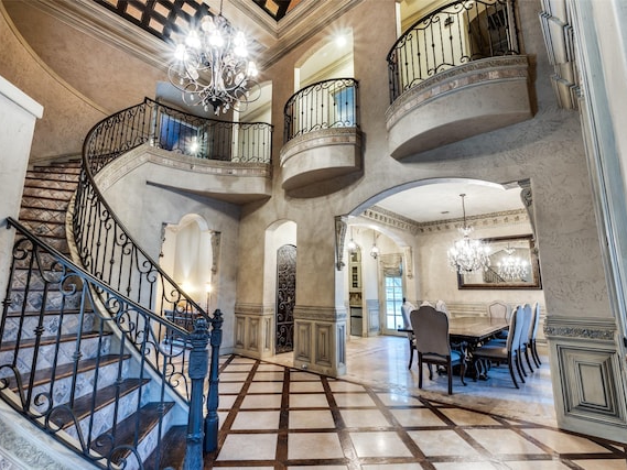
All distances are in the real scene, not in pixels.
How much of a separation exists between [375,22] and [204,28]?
2876 mm

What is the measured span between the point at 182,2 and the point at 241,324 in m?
6.54

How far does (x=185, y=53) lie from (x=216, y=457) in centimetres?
371

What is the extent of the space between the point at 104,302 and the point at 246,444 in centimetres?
168

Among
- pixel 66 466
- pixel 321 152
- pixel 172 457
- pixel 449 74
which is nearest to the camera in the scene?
pixel 66 466

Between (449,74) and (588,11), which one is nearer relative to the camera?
(588,11)

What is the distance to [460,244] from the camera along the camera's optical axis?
6142 mm

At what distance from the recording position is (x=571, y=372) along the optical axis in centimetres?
293

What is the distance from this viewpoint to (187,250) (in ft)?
30.4

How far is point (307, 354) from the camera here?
15.9ft

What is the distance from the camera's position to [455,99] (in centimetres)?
339

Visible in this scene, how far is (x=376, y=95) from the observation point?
183 inches

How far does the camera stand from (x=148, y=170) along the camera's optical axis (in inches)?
207

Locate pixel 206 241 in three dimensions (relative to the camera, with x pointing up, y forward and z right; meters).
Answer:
(-0.20, 9.14, -3.15)

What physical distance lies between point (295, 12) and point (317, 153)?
2.97 m

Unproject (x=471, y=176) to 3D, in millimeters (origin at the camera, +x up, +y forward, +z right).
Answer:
(669, 3650, 1803)

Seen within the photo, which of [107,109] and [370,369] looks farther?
[107,109]

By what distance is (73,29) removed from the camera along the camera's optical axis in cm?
600

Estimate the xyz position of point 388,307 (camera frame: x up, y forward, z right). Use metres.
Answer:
(-2.10, 9.13, 2.16)

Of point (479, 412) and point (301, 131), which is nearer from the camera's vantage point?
point (479, 412)

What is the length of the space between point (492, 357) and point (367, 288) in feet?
16.0

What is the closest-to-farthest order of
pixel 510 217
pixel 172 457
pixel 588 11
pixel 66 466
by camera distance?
pixel 588 11 < pixel 66 466 < pixel 172 457 < pixel 510 217

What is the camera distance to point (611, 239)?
1654 millimetres
